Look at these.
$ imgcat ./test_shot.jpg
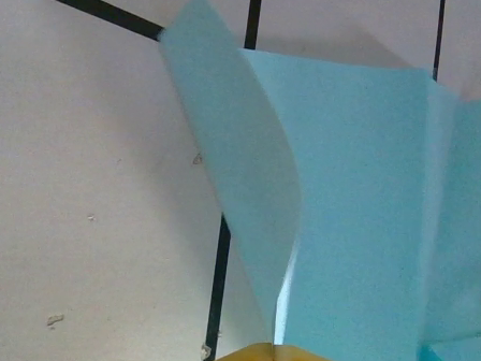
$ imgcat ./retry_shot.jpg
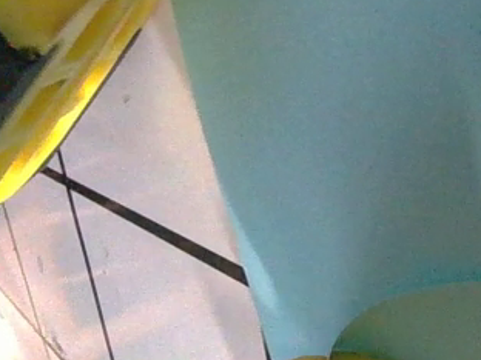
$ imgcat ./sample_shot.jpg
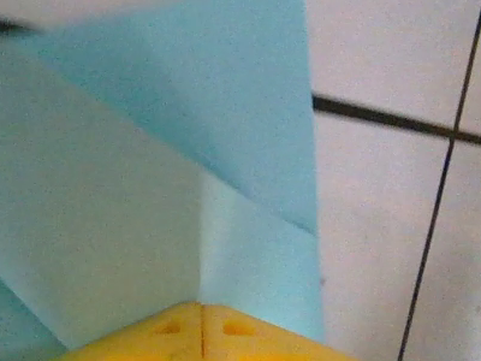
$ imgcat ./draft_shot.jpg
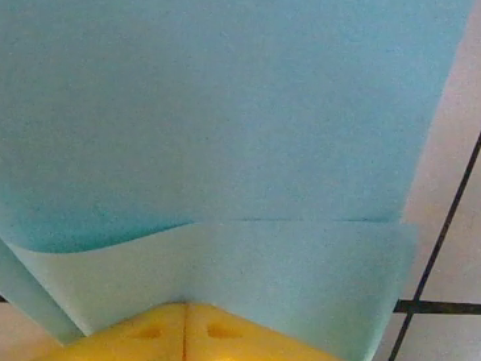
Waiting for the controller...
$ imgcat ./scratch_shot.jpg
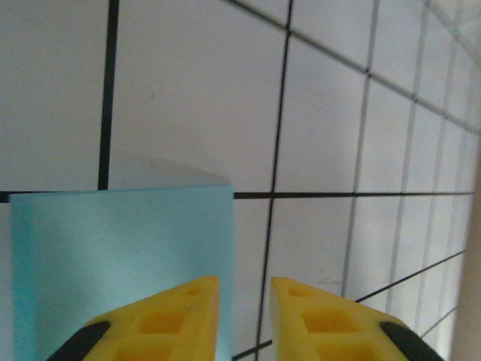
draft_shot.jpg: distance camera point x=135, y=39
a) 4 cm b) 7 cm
b) 7 cm
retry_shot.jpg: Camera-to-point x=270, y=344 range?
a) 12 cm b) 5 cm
a) 12 cm
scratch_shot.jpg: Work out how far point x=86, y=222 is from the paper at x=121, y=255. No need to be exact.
2 cm
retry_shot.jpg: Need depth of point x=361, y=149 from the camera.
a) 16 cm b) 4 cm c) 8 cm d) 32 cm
c) 8 cm
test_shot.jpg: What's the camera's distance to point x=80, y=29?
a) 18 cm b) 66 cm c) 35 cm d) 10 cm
d) 10 cm
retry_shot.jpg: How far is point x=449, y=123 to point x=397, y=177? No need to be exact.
1 cm
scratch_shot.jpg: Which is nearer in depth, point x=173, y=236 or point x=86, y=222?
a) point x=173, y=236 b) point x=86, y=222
b) point x=86, y=222
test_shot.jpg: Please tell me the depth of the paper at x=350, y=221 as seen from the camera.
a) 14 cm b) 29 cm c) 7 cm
a) 14 cm
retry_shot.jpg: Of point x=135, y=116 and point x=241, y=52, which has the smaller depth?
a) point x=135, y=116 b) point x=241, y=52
b) point x=241, y=52
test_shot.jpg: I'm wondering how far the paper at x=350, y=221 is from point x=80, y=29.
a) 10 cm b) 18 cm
a) 10 cm
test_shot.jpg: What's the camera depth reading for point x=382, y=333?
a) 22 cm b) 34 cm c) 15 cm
c) 15 cm
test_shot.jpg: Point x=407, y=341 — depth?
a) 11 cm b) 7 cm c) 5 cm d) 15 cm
d) 15 cm
